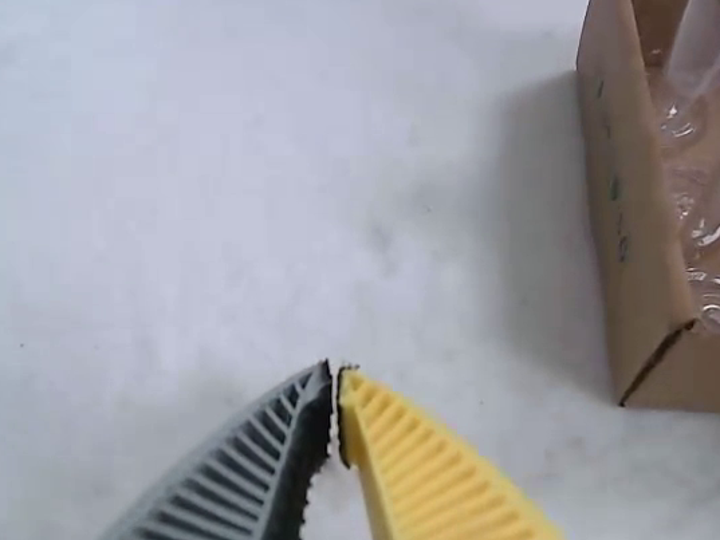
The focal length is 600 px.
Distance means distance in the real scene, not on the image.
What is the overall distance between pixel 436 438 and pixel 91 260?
0.170 m

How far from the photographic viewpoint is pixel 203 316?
0.692 ft

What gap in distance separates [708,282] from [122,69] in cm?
26.8

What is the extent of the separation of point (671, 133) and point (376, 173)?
0.359 ft

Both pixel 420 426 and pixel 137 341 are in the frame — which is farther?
pixel 137 341

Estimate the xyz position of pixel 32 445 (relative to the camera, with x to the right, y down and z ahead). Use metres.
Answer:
(-0.102, 0.055, 0.191)

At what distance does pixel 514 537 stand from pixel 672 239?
87 mm

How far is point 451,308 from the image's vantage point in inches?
7.91

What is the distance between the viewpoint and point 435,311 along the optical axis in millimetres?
201

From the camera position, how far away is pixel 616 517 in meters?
0.159

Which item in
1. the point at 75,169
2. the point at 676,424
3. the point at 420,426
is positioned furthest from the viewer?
the point at 75,169

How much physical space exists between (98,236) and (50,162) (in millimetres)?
53

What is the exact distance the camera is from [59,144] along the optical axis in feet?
0.890

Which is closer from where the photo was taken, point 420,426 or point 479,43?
point 420,426

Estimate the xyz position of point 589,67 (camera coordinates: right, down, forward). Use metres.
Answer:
(0.086, -0.076, 0.229)

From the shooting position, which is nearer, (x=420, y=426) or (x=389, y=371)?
(x=420, y=426)

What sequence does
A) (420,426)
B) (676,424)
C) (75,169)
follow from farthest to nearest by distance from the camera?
1. (75,169)
2. (676,424)
3. (420,426)

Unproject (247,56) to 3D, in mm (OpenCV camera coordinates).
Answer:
(-53, -101, 292)

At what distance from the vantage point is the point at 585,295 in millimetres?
198

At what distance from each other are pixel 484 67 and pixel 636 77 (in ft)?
0.340

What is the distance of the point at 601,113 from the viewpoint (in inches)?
8.12

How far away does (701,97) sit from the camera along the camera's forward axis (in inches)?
9.00

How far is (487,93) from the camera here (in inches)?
10.19
